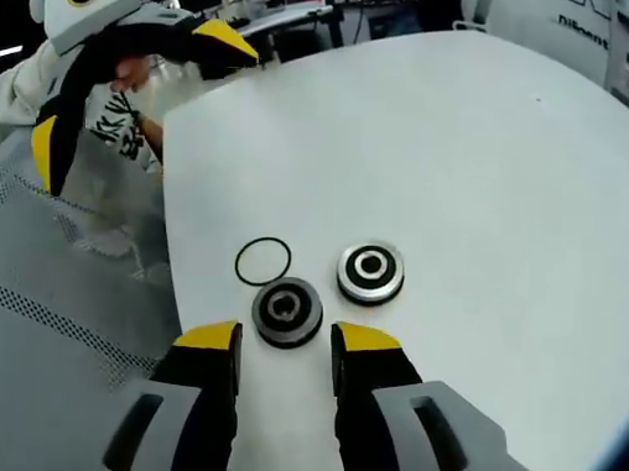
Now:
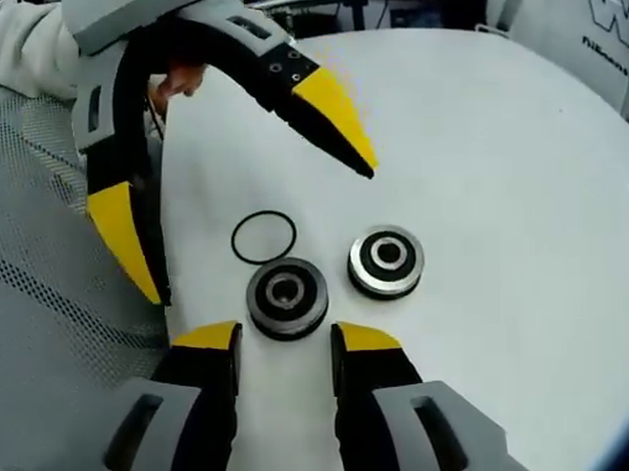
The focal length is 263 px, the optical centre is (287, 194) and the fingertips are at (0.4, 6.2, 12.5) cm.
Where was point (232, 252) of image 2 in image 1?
[236, 277]
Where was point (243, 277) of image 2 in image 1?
[247, 297]
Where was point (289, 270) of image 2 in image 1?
[286, 288]
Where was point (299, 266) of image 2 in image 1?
[294, 284]
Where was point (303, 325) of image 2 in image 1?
[302, 333]
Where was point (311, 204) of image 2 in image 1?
[299, 225]
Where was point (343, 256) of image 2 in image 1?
[332, 271]
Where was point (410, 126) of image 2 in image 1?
[388, 140]
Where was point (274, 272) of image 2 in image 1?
[274, 291]
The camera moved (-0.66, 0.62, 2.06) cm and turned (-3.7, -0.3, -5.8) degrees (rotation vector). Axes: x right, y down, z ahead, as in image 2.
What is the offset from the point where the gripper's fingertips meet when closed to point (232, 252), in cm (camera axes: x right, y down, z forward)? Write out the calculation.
In image 1: (236, 277)
Lens distortion: small
Without the rotation = (236, 277) rotated by (3.7, 0.3, 5.8) degrees = (231, 253)
Shift in x = 231 - 232 = -1 px, too small to triangulate
Depth ≈ 16.8 cm
Right of the camera = (x - centre x) × depth / focal length = (232 - 287) × 16.8 / 263 = -3.5 cm
Down from the camera = (y - centre y) × depth / focal length = (252 - 194) × 16.8 / 263 = 3.7 cm
From the fingertips = (right, down, depth) - fingertips = (-3.5, 3.7, 16.8) - (0.4, 6.2, 12.5) = (-3.9, -2.5, 4.3) cm
Would the fingertips close on that exact spot? no
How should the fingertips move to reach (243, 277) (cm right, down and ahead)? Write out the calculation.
In image 1: (247, 297)
Lens distortion: small
Without the rotation = (247, 297) rotated by (3.7, 0.3, 5.8) degrees = (240, 273)
Shift in y = 273 - 277 = -4 px, too small to triangulate
Depth ≈ 15.4 cm
Right of the camera ≈ -2.7 cm
Down from the camera ≈ 5.1 cm
From the fingertips = (right, down, depth) - fingertips = (-2.7, 5.1, 15.4) - (0.4, 6.2, 12.5) = (-3.1, -1.1, 2.9) cm
Would the fingertips close on that exact spot? no
